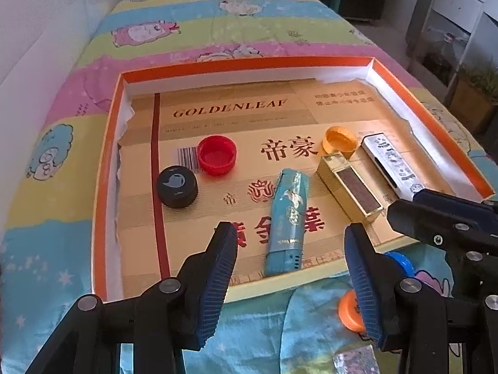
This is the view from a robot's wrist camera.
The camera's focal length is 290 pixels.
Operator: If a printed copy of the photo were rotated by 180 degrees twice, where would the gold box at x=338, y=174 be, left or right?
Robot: right
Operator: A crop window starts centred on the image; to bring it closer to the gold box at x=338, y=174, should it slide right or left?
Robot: right
